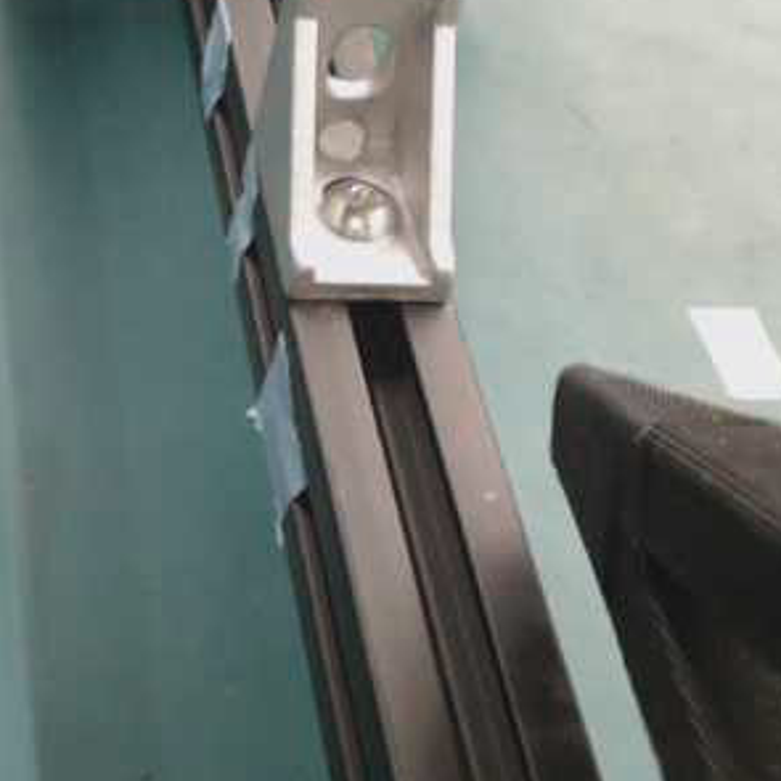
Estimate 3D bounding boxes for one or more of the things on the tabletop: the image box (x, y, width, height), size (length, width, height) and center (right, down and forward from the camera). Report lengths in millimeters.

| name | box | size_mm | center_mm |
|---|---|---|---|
| white tape piece | [246, 336, 61, 199] | [17, 2, 29] | [-15, 12, 196] |

